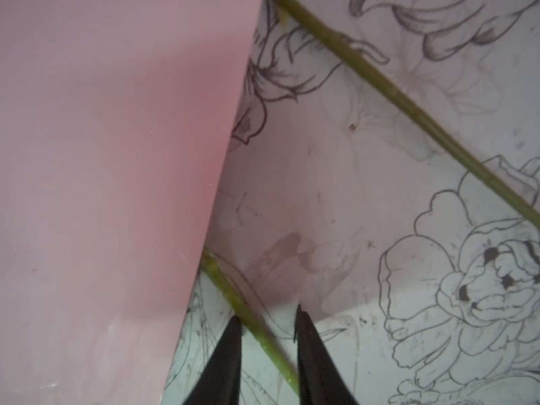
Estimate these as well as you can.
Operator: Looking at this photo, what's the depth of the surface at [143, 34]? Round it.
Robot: around 7 cm
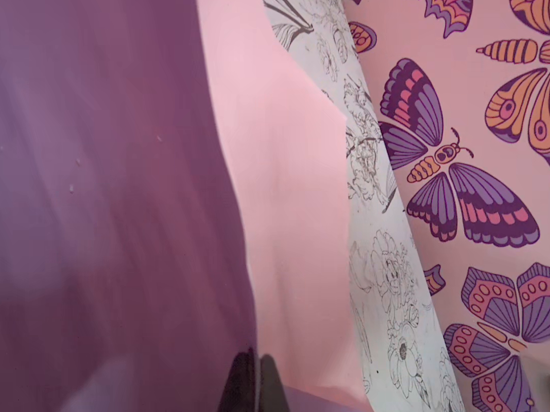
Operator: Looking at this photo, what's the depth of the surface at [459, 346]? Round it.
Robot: around 60 cm
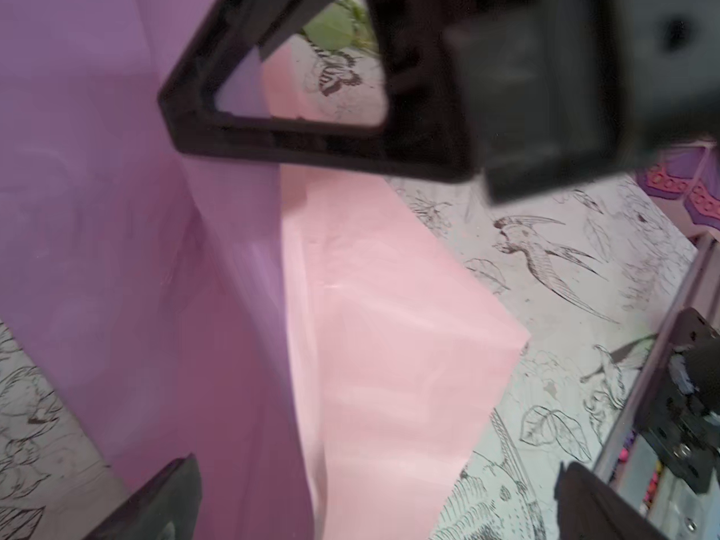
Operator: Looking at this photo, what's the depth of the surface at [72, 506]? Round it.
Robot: around 18 cm
